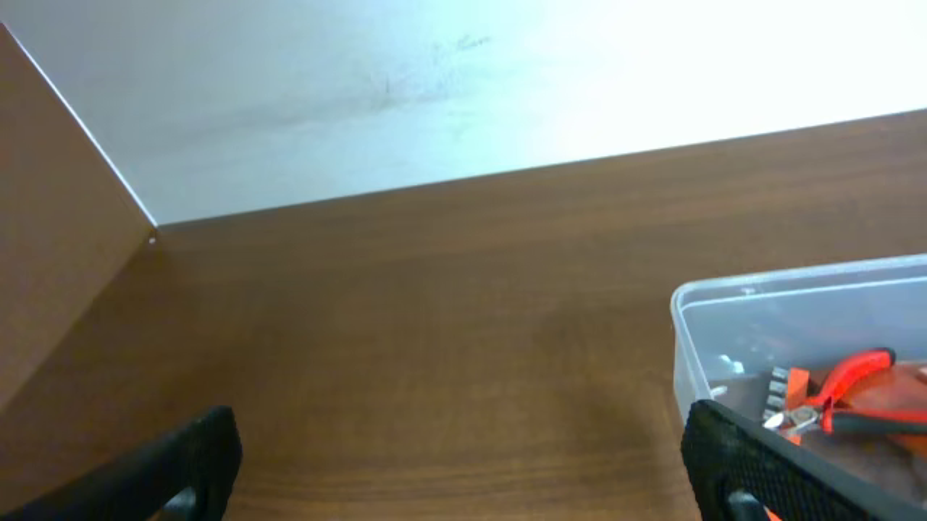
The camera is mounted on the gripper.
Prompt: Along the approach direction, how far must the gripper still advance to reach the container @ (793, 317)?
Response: 18.9 cm

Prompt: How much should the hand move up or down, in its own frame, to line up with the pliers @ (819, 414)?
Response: 14.3 cm down

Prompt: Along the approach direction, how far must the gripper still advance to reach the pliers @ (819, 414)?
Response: 15.0 cm

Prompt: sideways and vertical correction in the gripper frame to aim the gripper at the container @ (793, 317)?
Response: 21.6 cm to the right / 9.6 cm down

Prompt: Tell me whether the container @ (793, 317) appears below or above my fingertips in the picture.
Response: above

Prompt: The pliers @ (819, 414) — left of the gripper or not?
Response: nope

